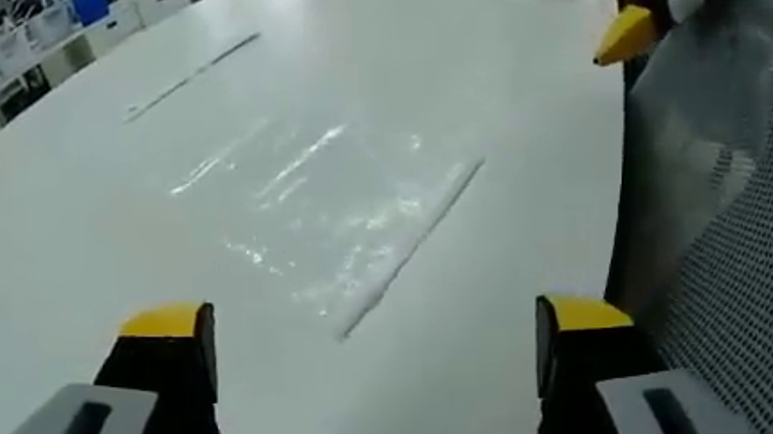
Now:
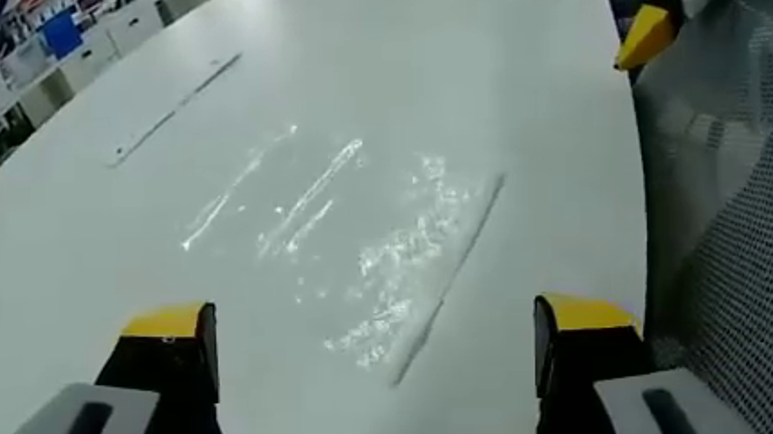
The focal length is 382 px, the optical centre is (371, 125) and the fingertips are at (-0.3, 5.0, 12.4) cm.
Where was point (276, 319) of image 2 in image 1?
[246, 269]
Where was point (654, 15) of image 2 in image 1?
[638, 14]
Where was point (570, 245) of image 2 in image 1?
[538, 228]
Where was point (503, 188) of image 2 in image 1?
[480, 171]
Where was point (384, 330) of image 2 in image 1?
[345, 289]
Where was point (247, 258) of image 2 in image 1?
[228, 212]
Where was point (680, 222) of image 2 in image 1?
[662, 217]
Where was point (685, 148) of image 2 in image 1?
[670, 151]
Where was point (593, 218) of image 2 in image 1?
[566, 206]
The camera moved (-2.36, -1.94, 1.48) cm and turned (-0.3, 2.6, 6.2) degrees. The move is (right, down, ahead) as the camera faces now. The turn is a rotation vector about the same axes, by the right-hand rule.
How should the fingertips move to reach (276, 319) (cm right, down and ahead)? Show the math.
Match in image 1: (246, 269)
Lens distortion: too large to triangulate
Depth by eye ≈ 21.9 cm
Right of the camera ≈ -6.2 cm
Down from the camera ≈ 12.6 cm
From the fingertips = (right, down, depth) − fingertips = (-6.2, 12.6, 21.9) − (-0.3, 5.0, 12.4) = (-5.9, 7.6, 9.5) cm
Between the fingers? no
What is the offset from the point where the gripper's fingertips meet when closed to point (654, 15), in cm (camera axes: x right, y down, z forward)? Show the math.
Match in image 1: (638, 14)
Lens distortion: too large to triangulate
Depth by eye ≈ 18.3 cm
Right of the camera ≈ 17.7 cm
Down from the camera ≈ -6.9 cm
From the fingertips = (right, down, depth) − fingertips = (17.7, -6.9, 18.3) − (-0.3, 5.0, 12.4) = (18.0, -11.9, 5.9) cm
Between the fingers? no
